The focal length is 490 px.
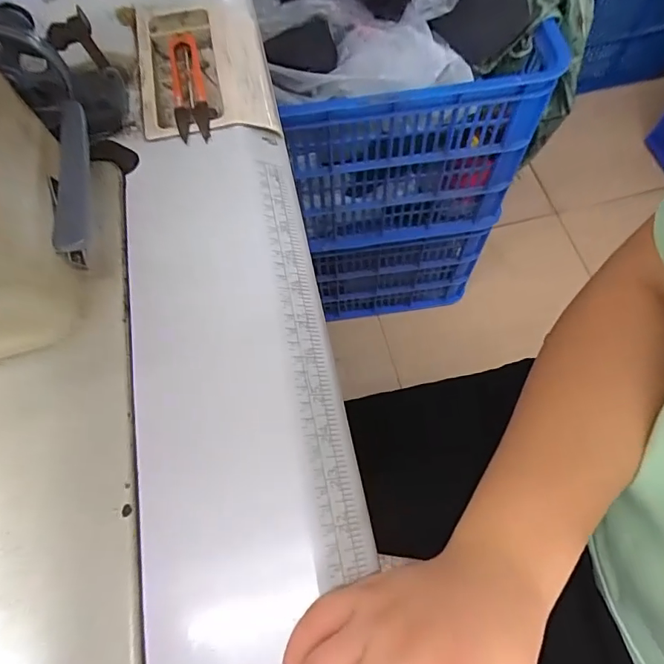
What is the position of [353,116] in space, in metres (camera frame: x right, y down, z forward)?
(0.025, -0.257, 0.585)

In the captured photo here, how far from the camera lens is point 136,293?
0.33 meters

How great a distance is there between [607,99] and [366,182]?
3.136 ft

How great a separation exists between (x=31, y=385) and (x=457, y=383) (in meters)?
0.37

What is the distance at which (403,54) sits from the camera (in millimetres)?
558

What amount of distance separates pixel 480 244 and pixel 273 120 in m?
0.59

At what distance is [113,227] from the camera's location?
349 mm

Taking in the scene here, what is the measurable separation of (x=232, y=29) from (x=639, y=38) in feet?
3.86

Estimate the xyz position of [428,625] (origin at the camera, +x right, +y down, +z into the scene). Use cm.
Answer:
(4.3, 13.0, 21.8)

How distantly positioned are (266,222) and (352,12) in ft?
1.25

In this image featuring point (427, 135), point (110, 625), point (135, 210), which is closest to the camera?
point (110, 625)

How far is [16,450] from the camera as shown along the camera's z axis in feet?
0.95

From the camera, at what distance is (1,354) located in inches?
12.05

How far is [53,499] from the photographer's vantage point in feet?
0.90

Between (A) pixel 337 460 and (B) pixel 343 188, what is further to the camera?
(B) pixel 343 188

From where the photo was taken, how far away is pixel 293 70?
1.840 ft

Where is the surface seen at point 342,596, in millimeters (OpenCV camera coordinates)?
(5, 133, 247)

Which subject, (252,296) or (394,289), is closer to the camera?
(252,296)

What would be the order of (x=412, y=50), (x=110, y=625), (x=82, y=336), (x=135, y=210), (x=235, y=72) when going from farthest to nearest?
(x=412, y=50) → (x=235, y=72) → (x=135, y=210) → (x=82, y=336) → (x=110, y=625)

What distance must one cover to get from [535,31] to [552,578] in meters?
0.65

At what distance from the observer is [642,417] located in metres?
0.26

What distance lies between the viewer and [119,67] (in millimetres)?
404

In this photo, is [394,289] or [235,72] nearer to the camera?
[235,72]
